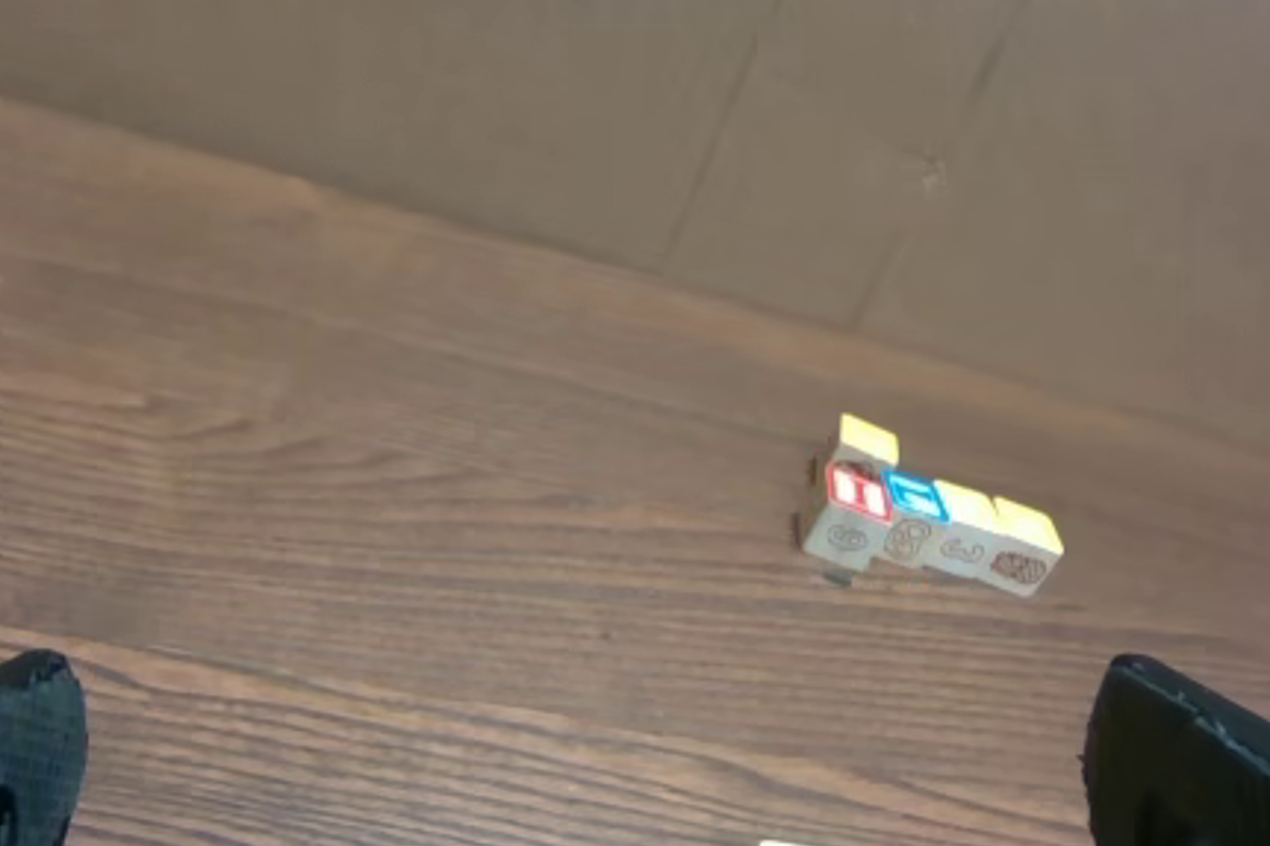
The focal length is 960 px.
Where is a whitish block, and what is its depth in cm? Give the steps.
Position in the image: (1023, 558)
Opposite edges: (1015, 590), (1033, 512)
Apparent size = sqrt((1033 - 1015)**2 + (590 - 512)**2) = 80 px
Real size ~ 3.8 cm
Distance from the camera = focal length * real size / apparent size = 960 * 3.8 / 80 = 45.6 cm
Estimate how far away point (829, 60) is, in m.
0.58
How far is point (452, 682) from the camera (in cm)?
30.4
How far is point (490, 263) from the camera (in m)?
0.57
